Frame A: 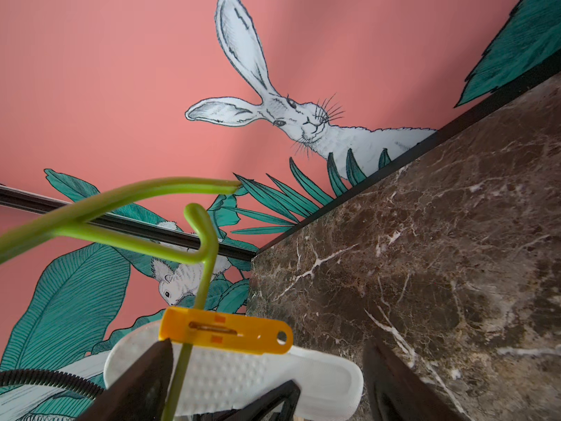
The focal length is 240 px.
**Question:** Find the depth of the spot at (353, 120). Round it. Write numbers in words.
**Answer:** thirty-three centimetres

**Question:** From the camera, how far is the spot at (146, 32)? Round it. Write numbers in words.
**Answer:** twenty-five centimetres

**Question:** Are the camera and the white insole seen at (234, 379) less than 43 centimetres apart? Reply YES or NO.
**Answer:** YES

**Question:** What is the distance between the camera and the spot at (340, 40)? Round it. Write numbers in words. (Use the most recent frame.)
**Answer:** twenty-five centimetres

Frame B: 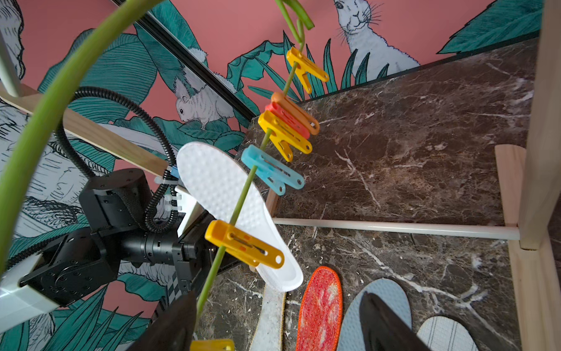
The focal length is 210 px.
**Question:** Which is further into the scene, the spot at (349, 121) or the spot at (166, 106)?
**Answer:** the spot at (166, 106)

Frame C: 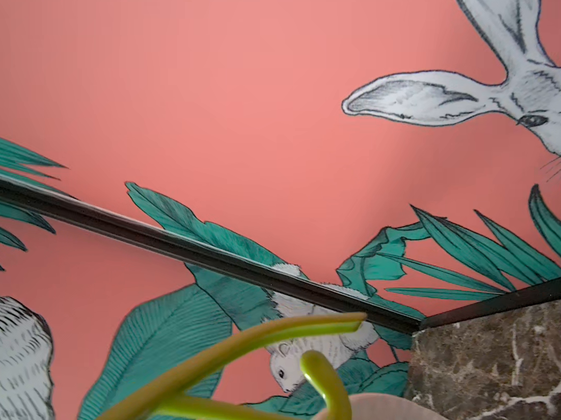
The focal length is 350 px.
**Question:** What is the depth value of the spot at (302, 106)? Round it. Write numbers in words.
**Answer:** thirty centimetres

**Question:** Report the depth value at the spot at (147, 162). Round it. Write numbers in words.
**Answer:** forty-nine centimetres

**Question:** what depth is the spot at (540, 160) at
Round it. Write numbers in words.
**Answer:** twenty-four centimetres

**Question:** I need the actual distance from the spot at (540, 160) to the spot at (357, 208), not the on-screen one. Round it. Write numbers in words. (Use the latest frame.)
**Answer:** nineteen centimetres

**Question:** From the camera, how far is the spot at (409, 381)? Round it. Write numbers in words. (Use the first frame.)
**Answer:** seven centimetres

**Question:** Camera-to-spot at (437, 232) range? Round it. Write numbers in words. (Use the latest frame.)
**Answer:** thirty-seven centimetres

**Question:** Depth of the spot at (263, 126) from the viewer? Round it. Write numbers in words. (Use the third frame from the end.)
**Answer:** thirty-five centimetres

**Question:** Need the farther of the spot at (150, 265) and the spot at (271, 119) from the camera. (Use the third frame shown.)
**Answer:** the spot at (150, 265)

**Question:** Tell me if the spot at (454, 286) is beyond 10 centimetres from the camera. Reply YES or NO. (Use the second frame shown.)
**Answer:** YES

